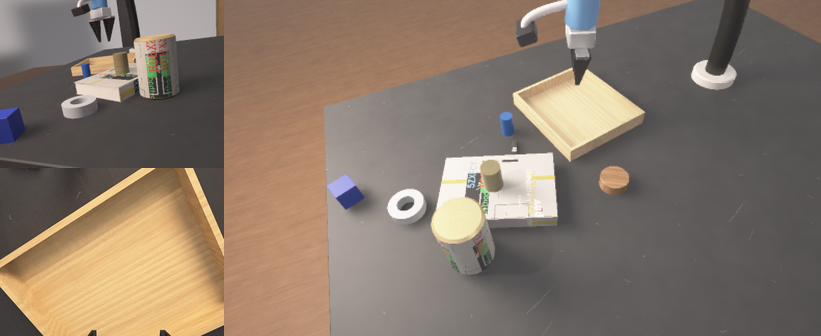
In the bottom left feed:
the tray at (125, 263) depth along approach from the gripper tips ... 9.1 cm.
